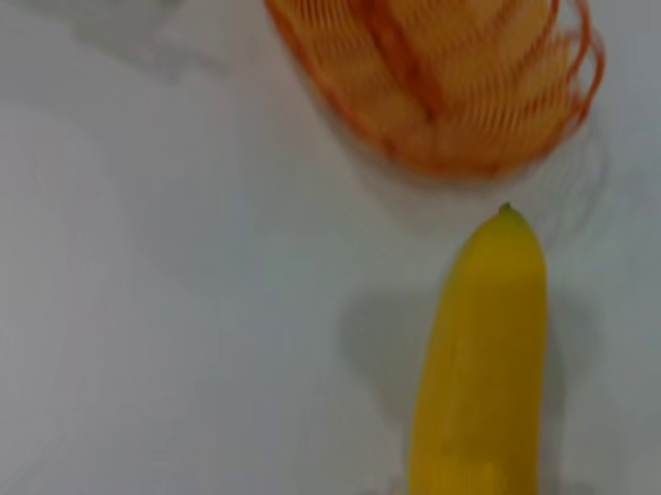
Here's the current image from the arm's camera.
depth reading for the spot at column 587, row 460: 234 mm
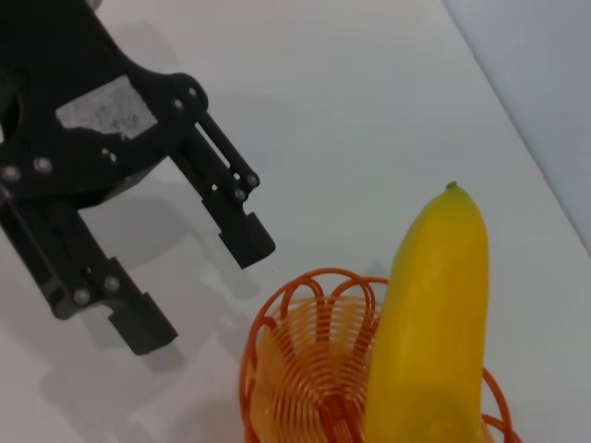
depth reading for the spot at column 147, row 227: 293 mm
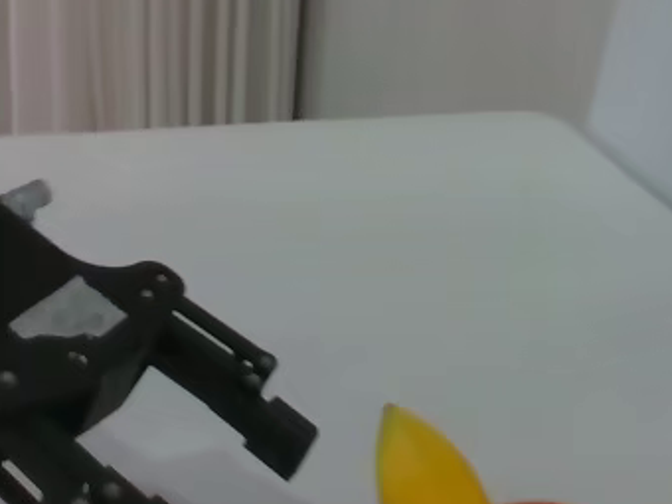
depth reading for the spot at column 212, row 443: 458 mm
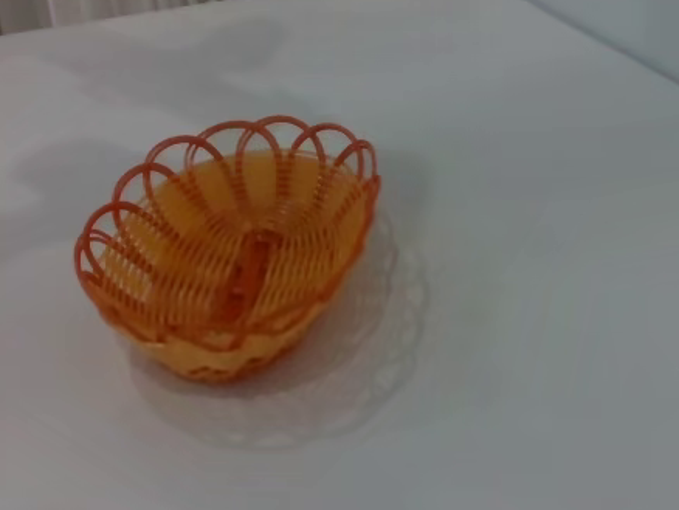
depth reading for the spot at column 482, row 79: 631 mm
